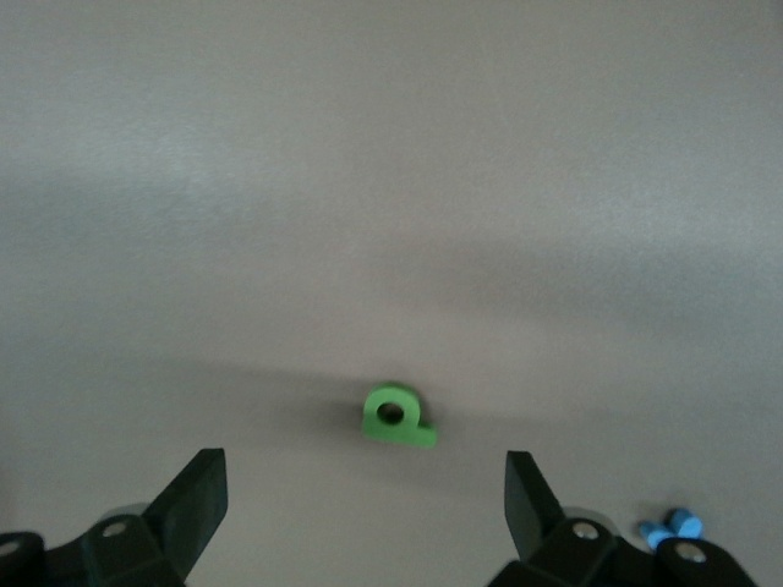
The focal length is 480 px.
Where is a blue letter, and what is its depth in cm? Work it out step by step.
Location: (672, 527)
Edge pixels: (641, 535), (700, 520)
Apparent span = √((700 - 641)² + (535 - 520)²) = 61 px
Real span ≈ 2.5 cm
Distance from the camera = focal length · real span / apparent span = 480 · 2.5 / 61 = 19.7 cm
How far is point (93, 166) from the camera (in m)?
0.196
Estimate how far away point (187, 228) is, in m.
0.198
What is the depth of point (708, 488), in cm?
20.9
